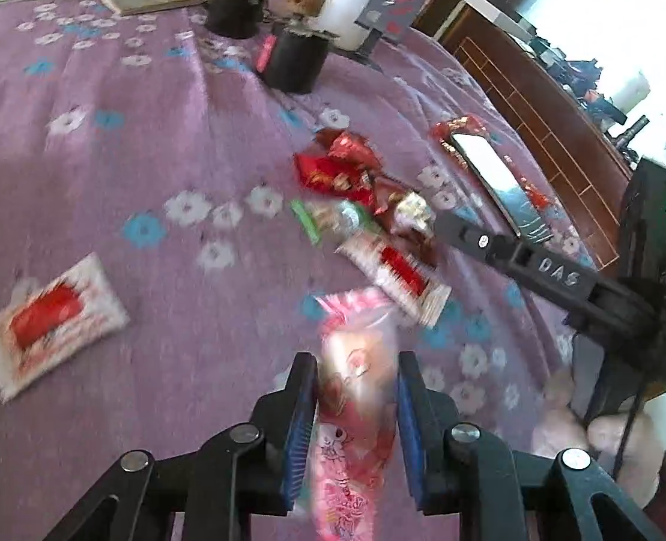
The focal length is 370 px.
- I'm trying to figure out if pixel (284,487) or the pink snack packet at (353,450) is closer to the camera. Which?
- pixel (284,487)
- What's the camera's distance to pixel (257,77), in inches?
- around 11.2 in
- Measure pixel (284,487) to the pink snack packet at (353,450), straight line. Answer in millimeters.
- around 47 mm
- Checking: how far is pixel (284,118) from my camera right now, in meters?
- around 0.275 m
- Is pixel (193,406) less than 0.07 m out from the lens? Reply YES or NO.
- NO
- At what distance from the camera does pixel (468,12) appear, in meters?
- around 1.119 m
